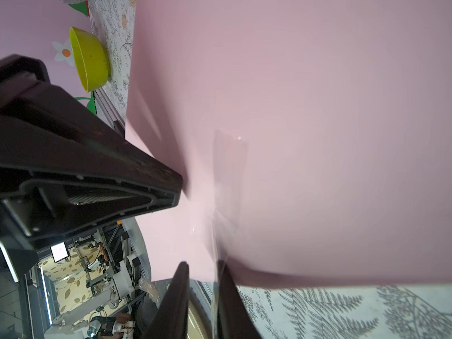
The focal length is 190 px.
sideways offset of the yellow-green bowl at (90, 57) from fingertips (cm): left 20.9
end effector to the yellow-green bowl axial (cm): 35.5
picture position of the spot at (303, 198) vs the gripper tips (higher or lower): higher
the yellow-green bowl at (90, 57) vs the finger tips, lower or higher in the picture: higher
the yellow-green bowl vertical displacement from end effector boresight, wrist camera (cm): up 9.6
